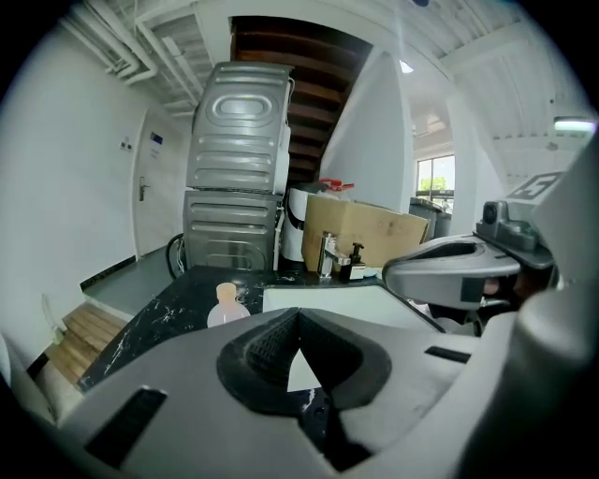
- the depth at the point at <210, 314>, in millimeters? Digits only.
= 202
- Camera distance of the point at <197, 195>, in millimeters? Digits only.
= 614
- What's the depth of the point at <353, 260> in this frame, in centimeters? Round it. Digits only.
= 51
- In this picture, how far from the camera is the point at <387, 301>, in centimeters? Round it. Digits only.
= 41
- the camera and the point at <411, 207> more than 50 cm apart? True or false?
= True.
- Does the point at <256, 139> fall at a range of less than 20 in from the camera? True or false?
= False.
